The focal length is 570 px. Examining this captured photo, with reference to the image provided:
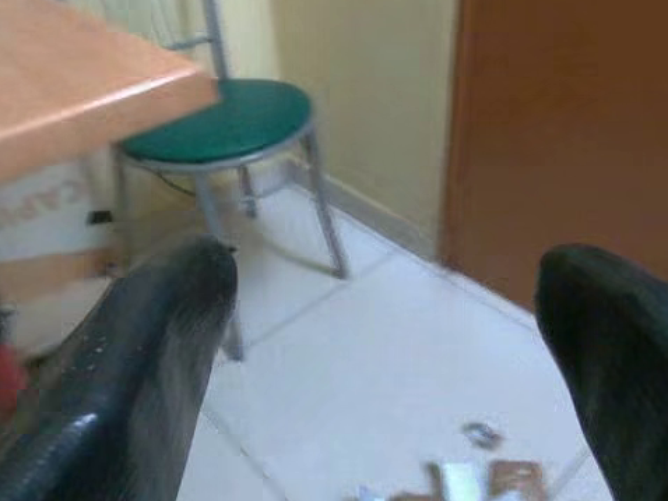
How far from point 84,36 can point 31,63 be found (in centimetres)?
5.0

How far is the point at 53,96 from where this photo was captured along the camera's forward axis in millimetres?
298

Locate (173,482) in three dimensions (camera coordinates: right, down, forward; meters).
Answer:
(-0.022, 0.032, 0.079)

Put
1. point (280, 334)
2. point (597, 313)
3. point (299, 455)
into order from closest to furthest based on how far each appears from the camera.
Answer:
point (597, 313) → point (299, 455) → point (280, 334)

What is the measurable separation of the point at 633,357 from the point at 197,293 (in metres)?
0.06

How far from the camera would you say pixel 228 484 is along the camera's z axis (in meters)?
0.89

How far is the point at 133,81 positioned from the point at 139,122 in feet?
0.07

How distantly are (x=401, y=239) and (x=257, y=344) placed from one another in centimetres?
40.8

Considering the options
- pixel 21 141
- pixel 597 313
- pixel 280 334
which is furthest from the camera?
pixel 280 334

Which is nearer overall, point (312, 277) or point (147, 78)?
point (147, 78)

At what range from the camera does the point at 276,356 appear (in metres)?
1.07

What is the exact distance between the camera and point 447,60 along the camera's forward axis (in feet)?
3.21

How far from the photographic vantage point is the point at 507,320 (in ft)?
3.61

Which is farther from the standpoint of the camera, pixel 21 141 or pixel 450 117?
pixel 450 117

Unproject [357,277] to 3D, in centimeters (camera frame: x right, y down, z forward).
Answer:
(4.9, 5.8, 122.6)

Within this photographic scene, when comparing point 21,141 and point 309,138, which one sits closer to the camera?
point 21,141

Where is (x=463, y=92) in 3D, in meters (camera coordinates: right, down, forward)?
(0.226, -0.276, 0.985)

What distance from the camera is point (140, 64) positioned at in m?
0.32

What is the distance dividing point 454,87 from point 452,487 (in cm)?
65.5

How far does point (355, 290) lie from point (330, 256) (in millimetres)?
129

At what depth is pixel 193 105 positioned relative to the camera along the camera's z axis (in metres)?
0.33

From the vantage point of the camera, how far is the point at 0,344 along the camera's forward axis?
0.28m

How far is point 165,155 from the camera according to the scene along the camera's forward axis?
0.88 meters
